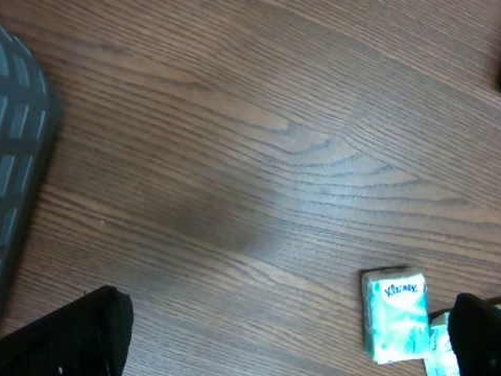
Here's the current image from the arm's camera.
What is the grey basket at (6, 114)'s position relative to the fingertips, in the tool frame in millimeters?
left 155 mm, up 28 mm, forward 114 mm

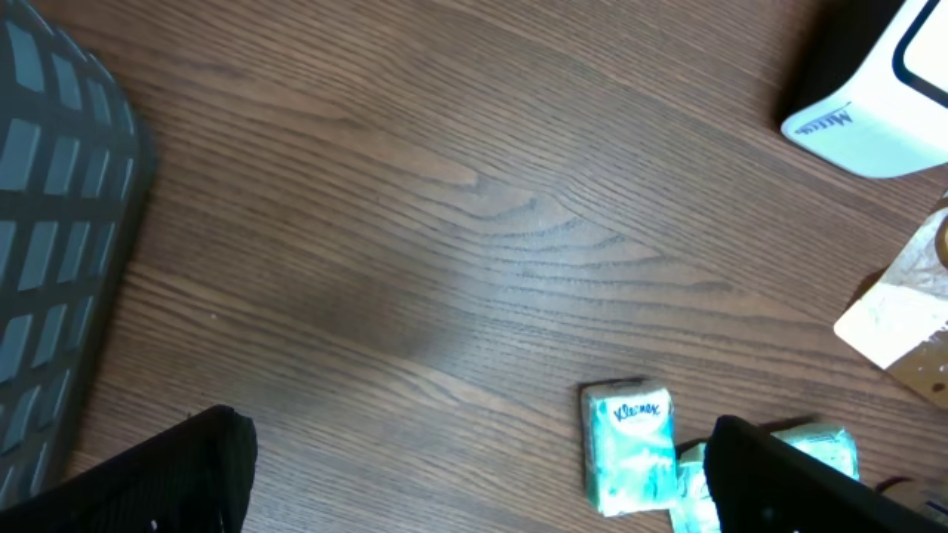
What is the grey basket at (77, 162)'s position relative to the fingertips, in the tool frame in millimeters?
left 154 mm, up 28 mm, forward 113 mm

